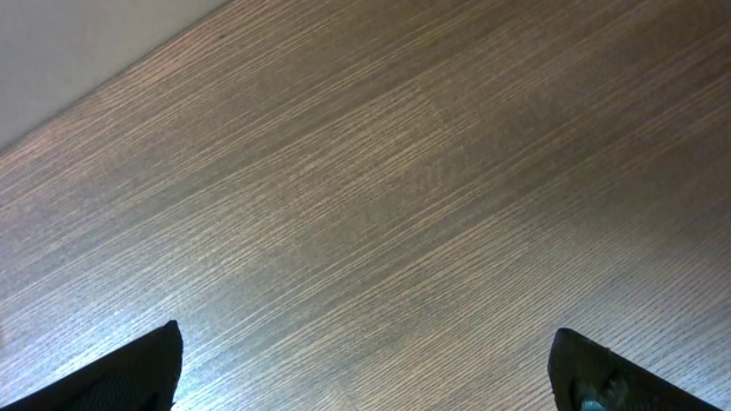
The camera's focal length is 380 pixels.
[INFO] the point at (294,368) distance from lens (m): 0.270
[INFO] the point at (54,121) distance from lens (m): 0.302
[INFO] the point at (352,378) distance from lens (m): 0.267
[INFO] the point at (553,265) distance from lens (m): 0.271
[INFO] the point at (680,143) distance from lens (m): 0.279
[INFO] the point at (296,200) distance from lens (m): 0.286
